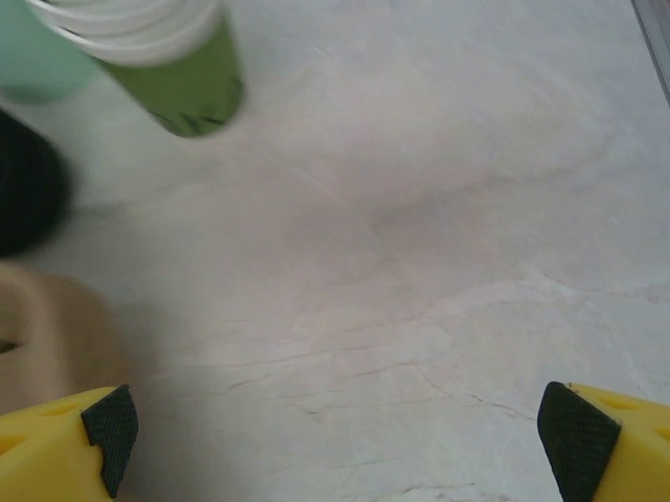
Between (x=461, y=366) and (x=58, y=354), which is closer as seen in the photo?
(x=58, y=354)

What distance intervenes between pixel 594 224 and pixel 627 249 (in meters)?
0.024

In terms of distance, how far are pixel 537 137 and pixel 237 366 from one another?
0.245m

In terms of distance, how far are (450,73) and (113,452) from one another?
29.7cm

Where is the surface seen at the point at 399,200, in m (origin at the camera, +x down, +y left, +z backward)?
(-0.034, -0.045, -0.268)

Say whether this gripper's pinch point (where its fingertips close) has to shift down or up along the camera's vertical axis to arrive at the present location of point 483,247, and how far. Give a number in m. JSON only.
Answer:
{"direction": "up", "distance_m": 0.038}

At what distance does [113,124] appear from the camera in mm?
295

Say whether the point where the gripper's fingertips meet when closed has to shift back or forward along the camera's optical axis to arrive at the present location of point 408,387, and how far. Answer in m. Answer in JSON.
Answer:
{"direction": "forward", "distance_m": 0.144}

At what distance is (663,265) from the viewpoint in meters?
0.248

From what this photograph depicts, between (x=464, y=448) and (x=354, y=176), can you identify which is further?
(x=354, y=176)

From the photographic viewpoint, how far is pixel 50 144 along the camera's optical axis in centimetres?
26.2

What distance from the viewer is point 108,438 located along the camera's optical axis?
84 millimetres

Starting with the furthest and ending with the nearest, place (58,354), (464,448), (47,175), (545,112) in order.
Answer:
(545,112), (47,175), (464,448), (58,354)

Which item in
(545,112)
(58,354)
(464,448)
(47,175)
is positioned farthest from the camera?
(545,112)

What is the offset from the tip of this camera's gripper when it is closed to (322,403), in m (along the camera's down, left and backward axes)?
(0.052, 0.006, -0.144)

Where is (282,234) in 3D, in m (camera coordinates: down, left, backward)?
(-0.011, 0.031, -0.265)

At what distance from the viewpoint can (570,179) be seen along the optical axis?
0.265 meters

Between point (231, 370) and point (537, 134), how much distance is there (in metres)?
0.251

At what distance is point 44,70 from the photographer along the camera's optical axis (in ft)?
0.933

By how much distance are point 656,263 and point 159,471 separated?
0.319 m

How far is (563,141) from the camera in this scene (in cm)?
27.3

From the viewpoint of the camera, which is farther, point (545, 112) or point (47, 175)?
point (545, 112)

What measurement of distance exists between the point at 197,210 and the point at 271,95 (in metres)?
0.099

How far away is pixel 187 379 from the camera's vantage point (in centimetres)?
24.4

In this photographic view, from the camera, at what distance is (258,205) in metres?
0.272

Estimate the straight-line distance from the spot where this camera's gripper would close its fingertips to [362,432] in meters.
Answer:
0.155

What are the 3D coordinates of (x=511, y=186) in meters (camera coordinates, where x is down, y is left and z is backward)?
(-0.043, -0.118, -0.266)
